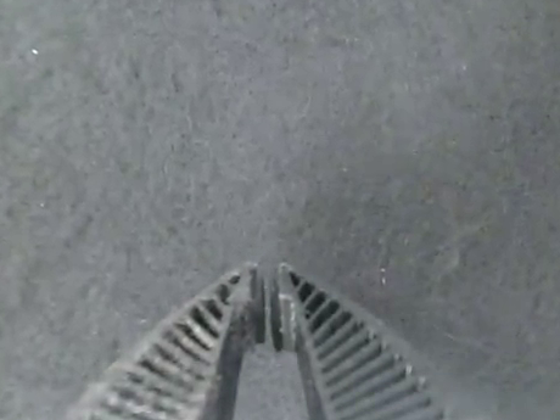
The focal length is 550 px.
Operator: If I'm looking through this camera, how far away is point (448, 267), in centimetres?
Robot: around 14.0 centimetres
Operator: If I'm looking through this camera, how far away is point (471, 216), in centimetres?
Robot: around 13.9 centimetres
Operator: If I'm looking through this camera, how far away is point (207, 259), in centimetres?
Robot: around 14.4 centimetres
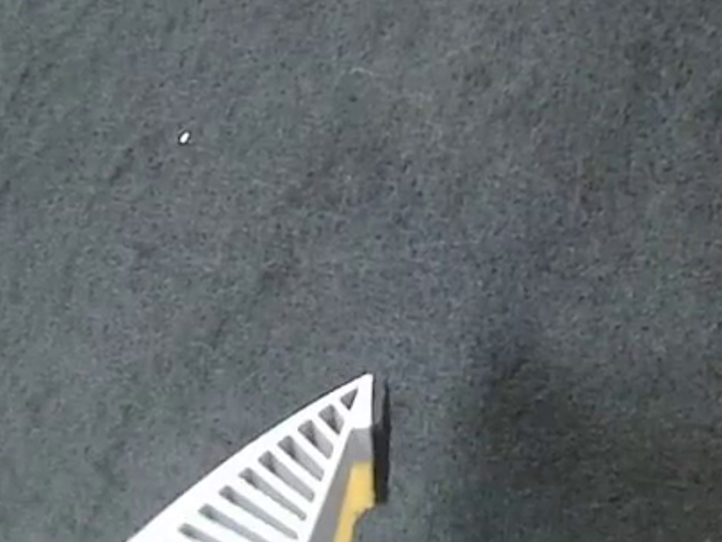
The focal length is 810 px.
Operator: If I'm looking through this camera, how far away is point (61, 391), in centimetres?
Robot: around 17.0 centimetres
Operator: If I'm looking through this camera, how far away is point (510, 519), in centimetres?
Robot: around 13.8 centimetres
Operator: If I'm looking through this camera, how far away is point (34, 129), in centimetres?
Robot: around 18.1 centimetres
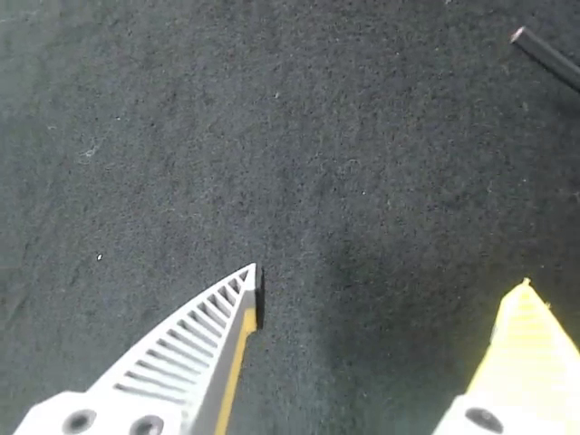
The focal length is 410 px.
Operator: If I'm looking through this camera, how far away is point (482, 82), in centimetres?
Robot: around 14.5 centimetres
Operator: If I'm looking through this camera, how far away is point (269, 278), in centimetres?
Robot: around 15.6 centimetres
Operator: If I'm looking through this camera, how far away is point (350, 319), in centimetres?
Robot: around 14.4 centimetres
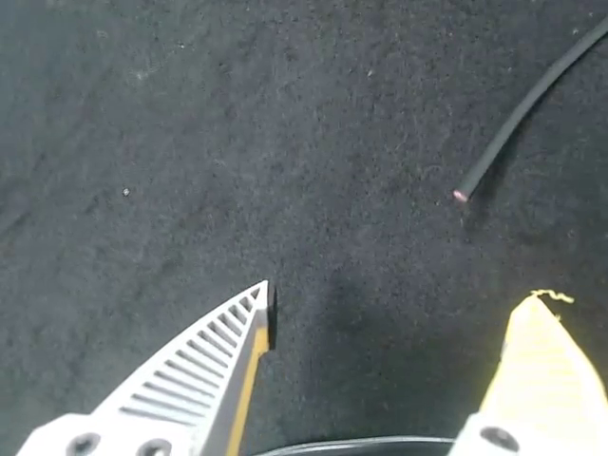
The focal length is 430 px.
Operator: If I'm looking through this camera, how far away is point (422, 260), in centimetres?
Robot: around 14.5 centimetres
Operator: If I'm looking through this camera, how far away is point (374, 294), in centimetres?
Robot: around 14.5 centimetres
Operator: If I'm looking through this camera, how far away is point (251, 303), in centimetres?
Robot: around 11.4 centimetres
